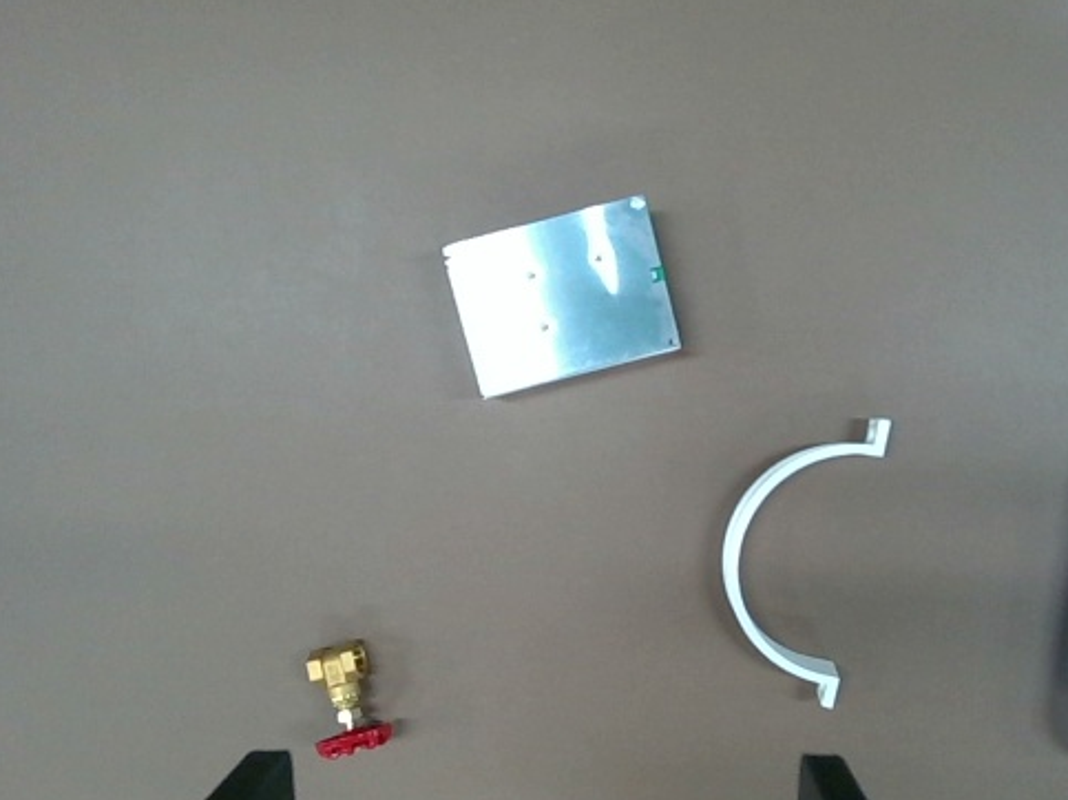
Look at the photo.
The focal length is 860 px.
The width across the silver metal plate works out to 13 centimeters.
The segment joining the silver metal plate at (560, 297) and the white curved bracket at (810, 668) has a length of 30 centimeters.
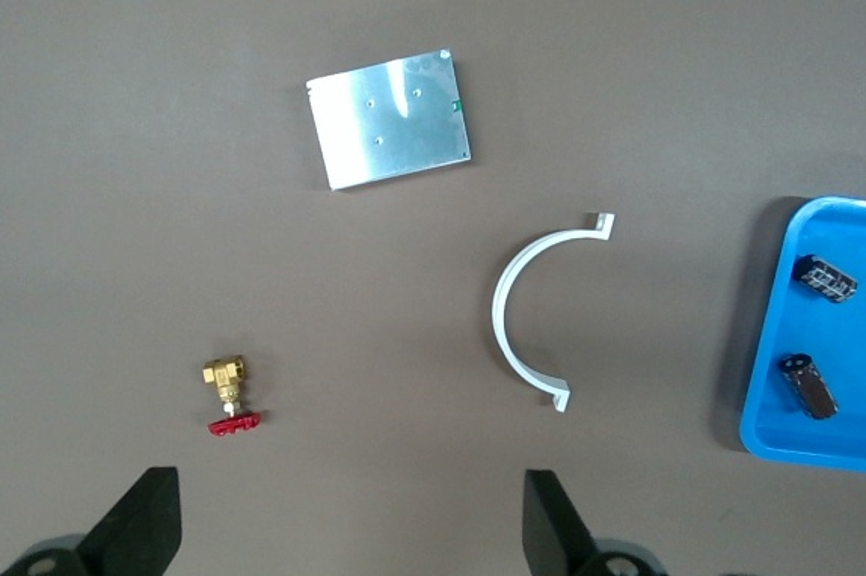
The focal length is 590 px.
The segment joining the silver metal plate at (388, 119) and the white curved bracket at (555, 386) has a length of 30 centimeters.
